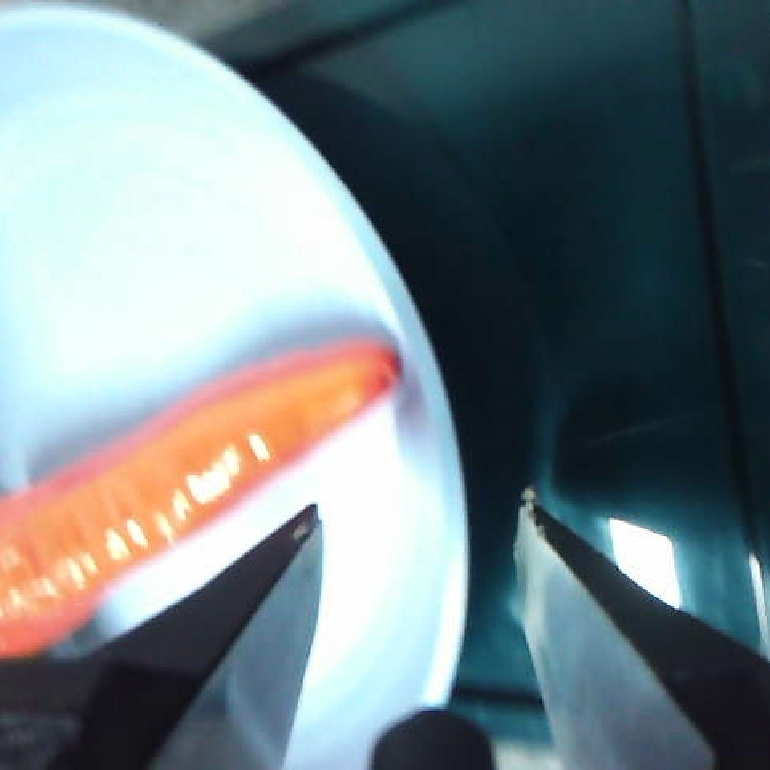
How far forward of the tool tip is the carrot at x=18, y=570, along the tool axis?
0.037 m

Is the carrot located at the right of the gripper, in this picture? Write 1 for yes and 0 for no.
0

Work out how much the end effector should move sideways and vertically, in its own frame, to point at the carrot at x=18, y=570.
left: 0.094 m / down: 0.029 m

